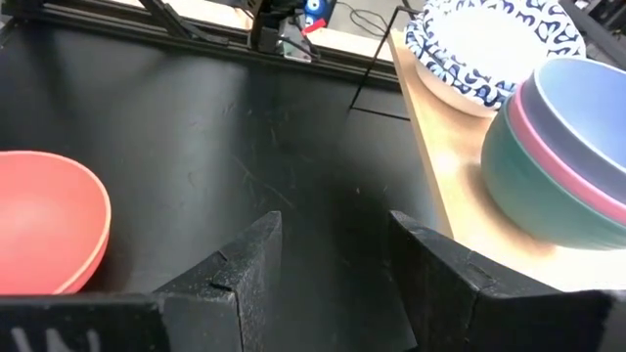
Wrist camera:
Input: After spinning the image half a turn, is the pink bowl at (597, 199) on the right-hand side?
Output: No
Input: If you were moving the red bowl at (55, 204) instead, would you move it left or right, as the camera sees it, to put it dead centre?
Output: Right
